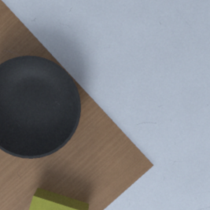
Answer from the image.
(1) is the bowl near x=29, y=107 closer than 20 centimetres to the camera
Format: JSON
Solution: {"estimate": false}
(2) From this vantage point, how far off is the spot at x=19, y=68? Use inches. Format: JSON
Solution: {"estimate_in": 13.4}
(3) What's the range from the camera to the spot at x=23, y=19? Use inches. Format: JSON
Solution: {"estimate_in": 13.6}
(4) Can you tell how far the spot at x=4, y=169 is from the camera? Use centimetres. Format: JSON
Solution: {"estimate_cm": 36.7}
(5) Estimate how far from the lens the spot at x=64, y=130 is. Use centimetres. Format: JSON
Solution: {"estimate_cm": 34.8}
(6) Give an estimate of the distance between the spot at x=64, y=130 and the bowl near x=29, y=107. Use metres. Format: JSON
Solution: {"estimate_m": 0.049}
